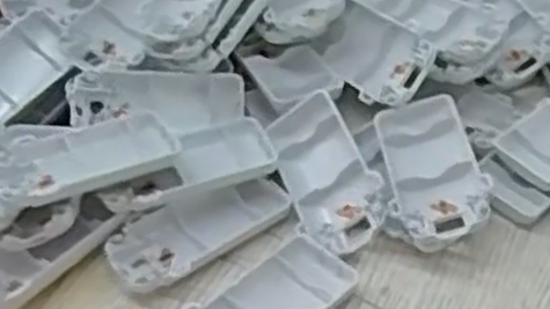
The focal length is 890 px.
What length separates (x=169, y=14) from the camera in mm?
526

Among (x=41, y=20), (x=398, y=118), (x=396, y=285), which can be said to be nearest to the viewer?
(x=396, y=285)

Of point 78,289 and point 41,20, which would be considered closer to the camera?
point 78,289

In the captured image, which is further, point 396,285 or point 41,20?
point 41,20

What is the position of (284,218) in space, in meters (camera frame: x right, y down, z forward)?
(0.005, 0.034, 0.479)

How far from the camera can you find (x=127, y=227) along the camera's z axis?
1.579 ft

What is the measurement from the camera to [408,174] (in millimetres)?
464

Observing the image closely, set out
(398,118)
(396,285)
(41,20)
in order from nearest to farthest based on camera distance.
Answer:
(396,285) < (398,118) < (41,20)

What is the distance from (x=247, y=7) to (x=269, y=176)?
0.353 ft

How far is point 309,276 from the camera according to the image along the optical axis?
450 mm

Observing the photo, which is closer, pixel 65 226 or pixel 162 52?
pixel 65 226

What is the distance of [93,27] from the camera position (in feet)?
1.803

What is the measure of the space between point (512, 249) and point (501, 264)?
0.44 inches

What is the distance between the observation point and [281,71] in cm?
54.5

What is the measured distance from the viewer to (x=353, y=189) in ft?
1.586

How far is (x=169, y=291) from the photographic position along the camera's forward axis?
0.463 meters

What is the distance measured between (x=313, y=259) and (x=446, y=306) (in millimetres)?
71

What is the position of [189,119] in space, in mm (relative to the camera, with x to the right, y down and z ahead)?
(-49, -20, 516)

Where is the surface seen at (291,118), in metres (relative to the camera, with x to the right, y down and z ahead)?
(0.009, -0.020, 0.506)

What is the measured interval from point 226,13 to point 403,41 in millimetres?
104

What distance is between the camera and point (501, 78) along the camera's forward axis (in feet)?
1.692

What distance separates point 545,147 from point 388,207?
95 mm

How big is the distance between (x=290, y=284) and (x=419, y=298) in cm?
6.6
